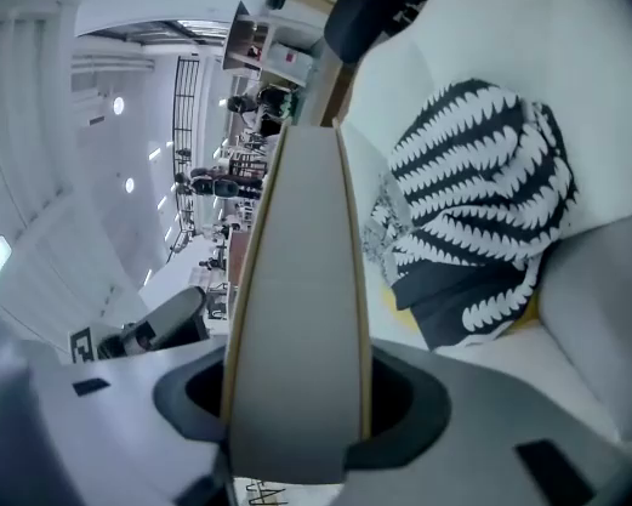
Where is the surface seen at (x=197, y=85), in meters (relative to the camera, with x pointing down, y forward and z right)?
(-4.994, 3.588, -3.494)

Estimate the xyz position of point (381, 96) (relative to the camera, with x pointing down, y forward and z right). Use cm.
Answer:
(-33.2, 30.8, 14.6)

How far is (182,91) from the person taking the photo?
3.65 m

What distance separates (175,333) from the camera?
0.499 feet

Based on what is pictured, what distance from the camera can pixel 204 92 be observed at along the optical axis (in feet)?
12.68

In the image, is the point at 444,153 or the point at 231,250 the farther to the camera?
the point at 231,250

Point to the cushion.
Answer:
[483,211]

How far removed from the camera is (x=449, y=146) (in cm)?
24.9

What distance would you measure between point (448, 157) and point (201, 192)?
132.75 inches

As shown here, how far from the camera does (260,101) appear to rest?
1.51m

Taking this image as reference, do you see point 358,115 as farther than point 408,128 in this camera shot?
Yes

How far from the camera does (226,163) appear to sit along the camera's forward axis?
10.022 feet

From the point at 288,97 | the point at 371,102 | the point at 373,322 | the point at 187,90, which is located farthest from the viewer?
the point at 187,90

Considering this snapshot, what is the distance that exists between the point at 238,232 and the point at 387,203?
77.65 inches

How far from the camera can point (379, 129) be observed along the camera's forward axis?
36.9cm

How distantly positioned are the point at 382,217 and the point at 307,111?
1461mm

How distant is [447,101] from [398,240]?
1.039 feet

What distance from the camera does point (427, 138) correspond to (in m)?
0.28
